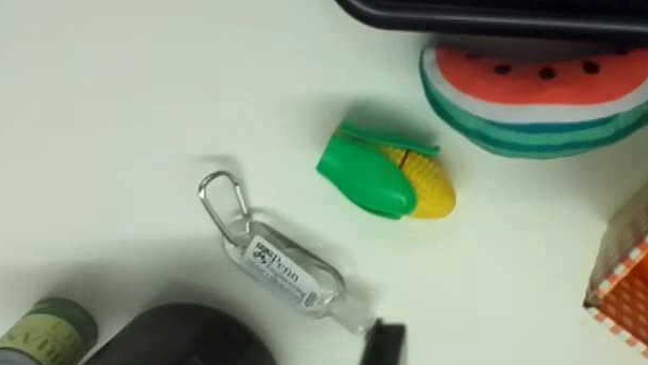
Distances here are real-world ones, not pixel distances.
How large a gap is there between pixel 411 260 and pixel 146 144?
16.6 cm

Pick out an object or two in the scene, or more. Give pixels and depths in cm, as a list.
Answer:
- pot [203,335]: 46.4 cm

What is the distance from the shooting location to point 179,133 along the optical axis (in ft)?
1.548

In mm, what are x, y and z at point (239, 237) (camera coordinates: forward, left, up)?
(480, 48, -33)

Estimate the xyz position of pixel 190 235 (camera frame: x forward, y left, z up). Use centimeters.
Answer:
(49.3, 7.8, -3.3)

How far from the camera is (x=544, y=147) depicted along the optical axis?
38.0 centimetres

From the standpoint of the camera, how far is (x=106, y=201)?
49.4 cm

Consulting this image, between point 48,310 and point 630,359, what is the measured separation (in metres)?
0.361

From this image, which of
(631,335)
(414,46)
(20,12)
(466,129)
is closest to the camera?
(631,335)

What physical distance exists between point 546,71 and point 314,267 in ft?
0.588

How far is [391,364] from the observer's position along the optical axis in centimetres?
13.5

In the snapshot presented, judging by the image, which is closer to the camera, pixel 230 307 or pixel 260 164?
pixel 260 164

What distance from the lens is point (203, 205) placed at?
48.4 centimetres

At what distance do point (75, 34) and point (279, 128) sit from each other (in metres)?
0.117

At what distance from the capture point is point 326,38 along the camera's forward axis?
438 millimetres

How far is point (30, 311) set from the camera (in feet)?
1.682

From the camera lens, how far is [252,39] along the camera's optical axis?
0.446m

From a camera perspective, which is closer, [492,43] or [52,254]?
[492,43]
